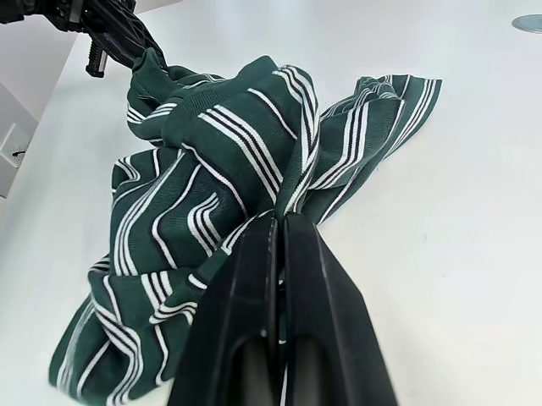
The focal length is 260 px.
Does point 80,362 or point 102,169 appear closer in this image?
point 80,362

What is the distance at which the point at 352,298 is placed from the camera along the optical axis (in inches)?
2.38

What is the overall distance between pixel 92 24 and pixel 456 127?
0.997 ft

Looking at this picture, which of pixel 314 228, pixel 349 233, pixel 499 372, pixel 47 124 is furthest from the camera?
pixel 47 124

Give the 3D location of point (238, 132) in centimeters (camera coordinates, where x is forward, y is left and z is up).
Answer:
(11.8, 1.6, 3.7)

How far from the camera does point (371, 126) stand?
0.166 meters

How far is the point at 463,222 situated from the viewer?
15.5 centimetres

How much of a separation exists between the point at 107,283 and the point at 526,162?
0.265m

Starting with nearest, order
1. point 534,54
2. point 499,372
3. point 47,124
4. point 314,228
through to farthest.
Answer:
point 314,228 → point 499,372 → point 534,54 → point 47,124

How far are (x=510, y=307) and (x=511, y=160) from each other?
0.351 feet

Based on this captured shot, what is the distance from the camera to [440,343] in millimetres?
122

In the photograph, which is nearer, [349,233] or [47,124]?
[349,233]

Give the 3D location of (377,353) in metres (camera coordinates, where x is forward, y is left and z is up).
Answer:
(0.053, -0.021, -0.029)

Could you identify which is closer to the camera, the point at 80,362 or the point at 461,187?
the point at 80,362

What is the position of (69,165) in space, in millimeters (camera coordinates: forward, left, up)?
(272, 216, 51)

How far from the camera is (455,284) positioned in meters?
0.136

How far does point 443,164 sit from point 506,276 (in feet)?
0.272

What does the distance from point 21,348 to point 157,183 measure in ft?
0.462

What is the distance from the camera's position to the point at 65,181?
25.6 cm

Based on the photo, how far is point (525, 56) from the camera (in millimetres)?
241

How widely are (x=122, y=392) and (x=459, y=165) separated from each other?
24.0 centimetres

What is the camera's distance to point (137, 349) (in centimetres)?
12.1

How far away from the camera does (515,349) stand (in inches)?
4.52
